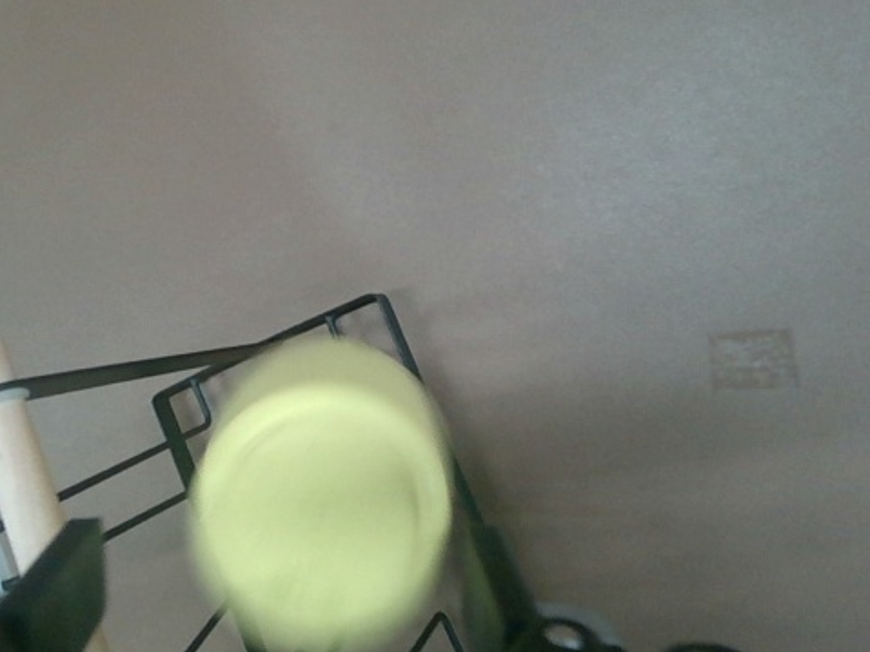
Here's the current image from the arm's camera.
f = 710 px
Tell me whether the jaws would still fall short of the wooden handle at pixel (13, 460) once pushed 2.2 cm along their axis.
Nope.
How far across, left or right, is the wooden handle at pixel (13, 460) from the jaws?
Left: 6.7 cm.
